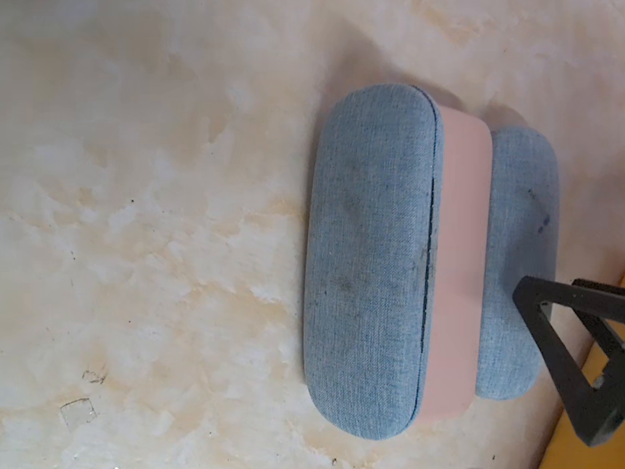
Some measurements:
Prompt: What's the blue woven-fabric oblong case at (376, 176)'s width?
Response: 5.9 cm

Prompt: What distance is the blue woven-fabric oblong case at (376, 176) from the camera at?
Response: 19.2 cm

